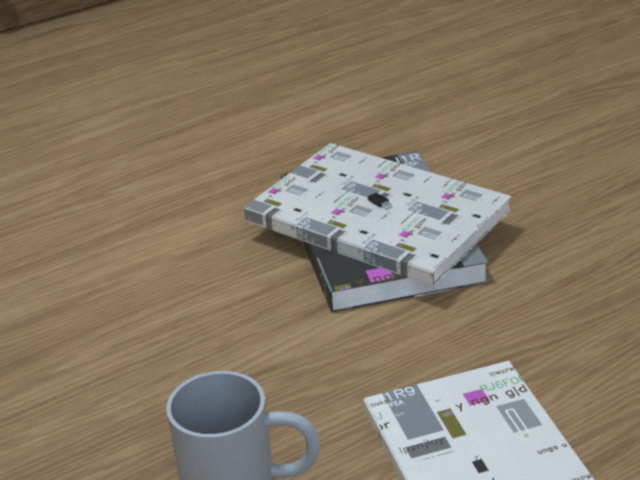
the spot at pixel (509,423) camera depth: 35.8 inches.
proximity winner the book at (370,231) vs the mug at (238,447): The mug.
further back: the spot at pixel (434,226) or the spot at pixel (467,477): The spot at pixel (434,226).
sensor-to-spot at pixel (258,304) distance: 42.4 inches.
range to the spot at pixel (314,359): 39.6 inches.
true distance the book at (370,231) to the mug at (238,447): 13.2 inches.
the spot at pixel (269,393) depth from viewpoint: 38.3 inches.
